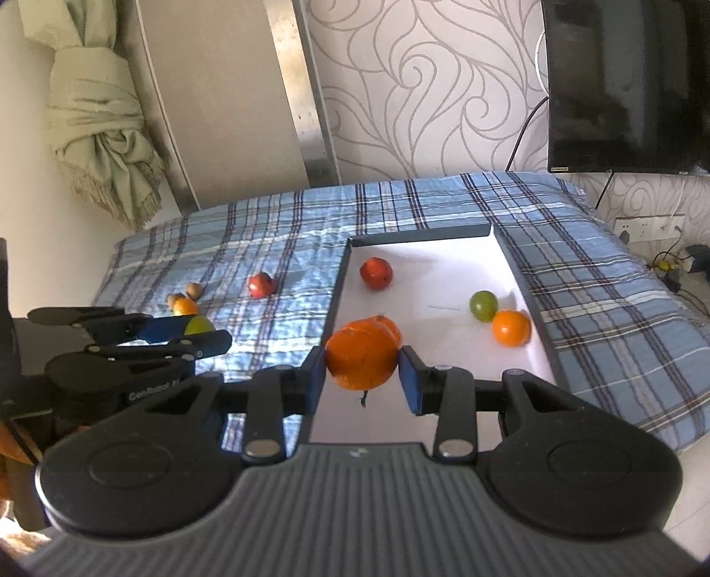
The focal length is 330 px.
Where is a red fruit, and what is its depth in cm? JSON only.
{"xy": [376, 271], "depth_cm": 34.6}
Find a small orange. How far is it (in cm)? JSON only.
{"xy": [511, 325], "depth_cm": 24.5}
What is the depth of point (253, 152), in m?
0.632
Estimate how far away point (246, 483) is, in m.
0.045
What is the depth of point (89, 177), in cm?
46.5
